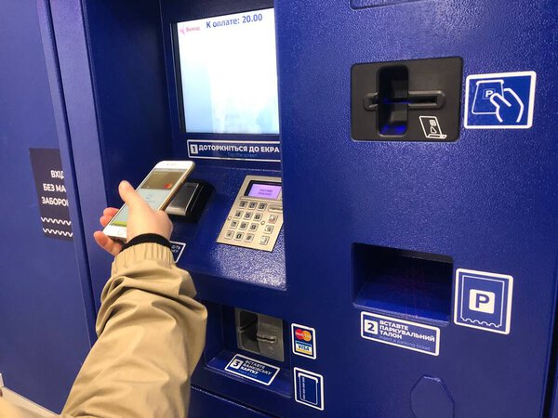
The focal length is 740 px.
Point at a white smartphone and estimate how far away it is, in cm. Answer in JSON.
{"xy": [152, 192], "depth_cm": 85.9}
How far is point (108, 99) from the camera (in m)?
0.87
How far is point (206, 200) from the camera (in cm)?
89.9
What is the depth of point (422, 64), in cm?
66.8
